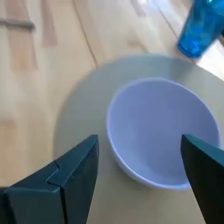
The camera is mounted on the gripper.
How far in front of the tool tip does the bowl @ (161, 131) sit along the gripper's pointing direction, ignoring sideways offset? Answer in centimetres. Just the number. 19.2
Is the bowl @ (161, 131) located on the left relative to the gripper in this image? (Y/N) N
